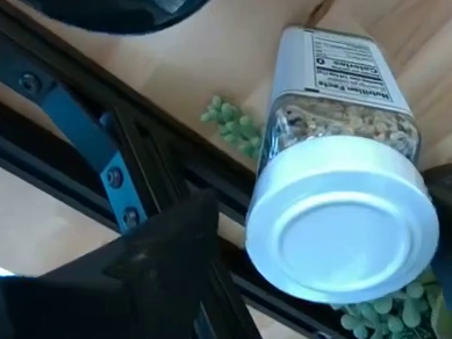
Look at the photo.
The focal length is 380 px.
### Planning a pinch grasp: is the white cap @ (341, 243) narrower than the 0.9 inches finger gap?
no

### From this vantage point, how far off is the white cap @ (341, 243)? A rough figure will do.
3 inches

